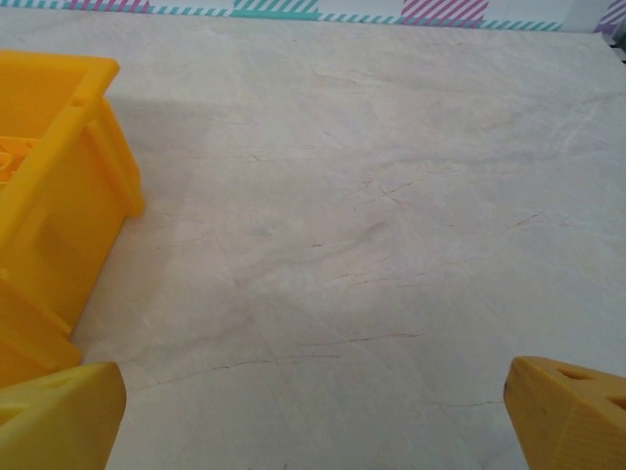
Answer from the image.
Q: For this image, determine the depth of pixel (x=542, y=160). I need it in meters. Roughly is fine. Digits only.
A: 0.27
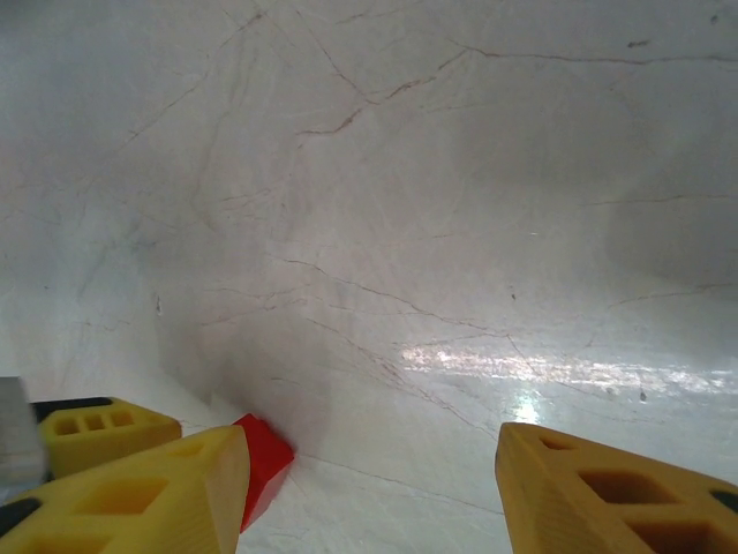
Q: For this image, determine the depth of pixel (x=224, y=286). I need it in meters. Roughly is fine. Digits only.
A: 0.21
